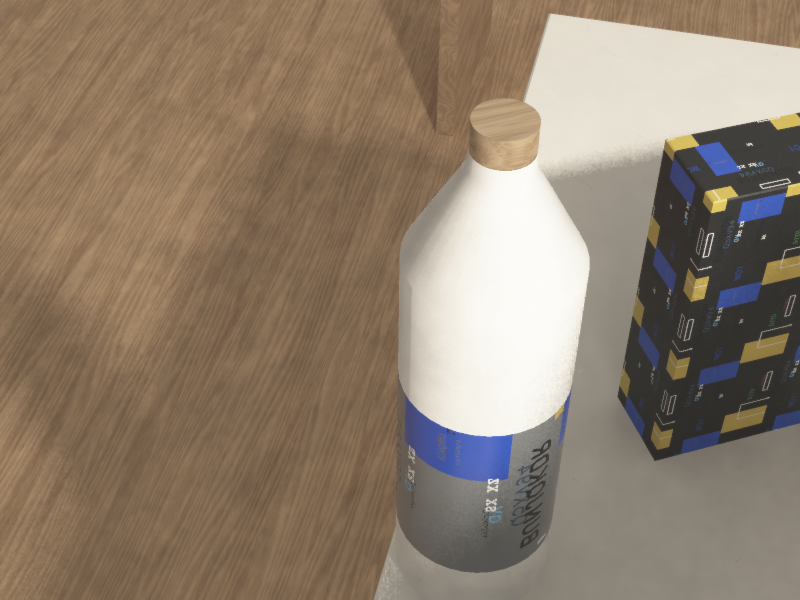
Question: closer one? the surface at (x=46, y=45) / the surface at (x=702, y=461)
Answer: The surface at (x=702, y=461)

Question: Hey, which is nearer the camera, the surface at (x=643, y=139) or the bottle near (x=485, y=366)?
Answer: The bottle near (x=485, y=366)

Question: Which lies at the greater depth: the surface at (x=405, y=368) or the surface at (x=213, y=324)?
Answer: The surface at (x=213, y=324)

